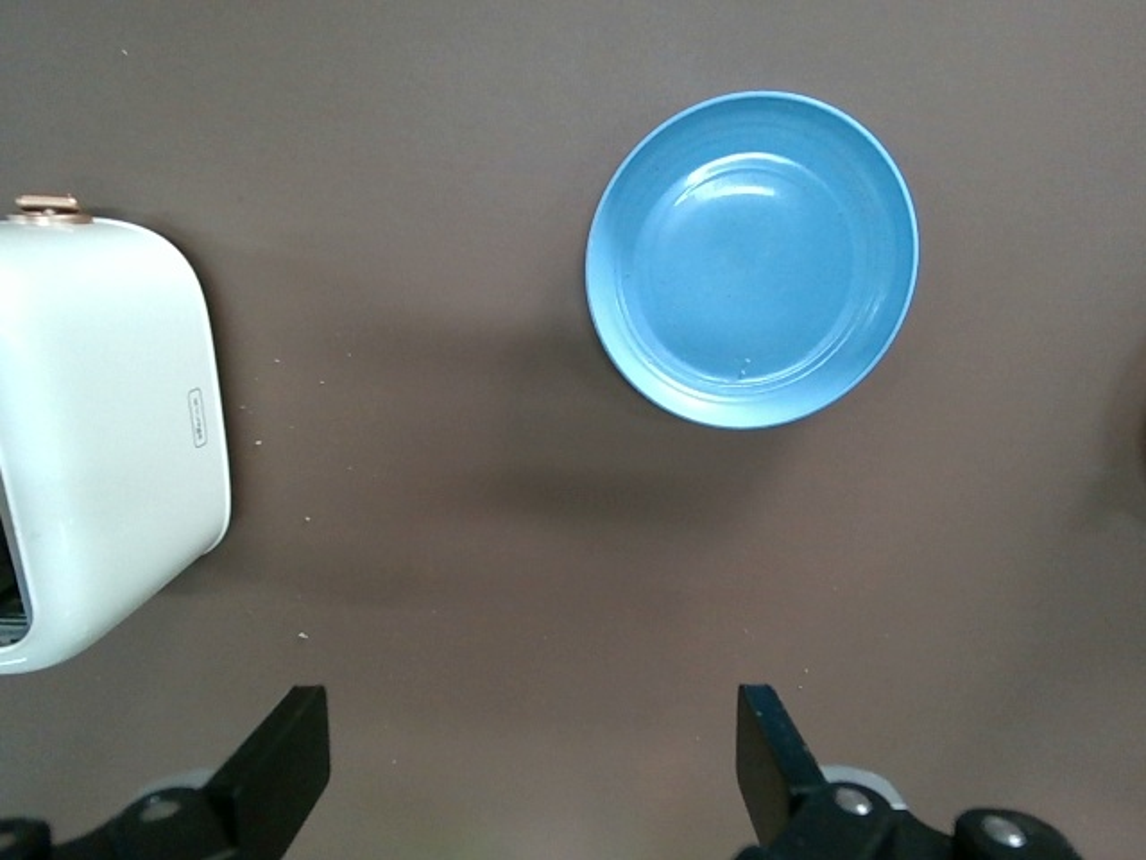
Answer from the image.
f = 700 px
The white toaster lies at roughly 0.362 m from the camera.
Side to side, the width of the blue plate is about 0.196 m.
The vector from the blue plate at pixel x=754, y=255 to the white toaster at pixel x=113, y=447 has a length of 0.381 m.
The range from the camera to the blue plate is 0.434 m.
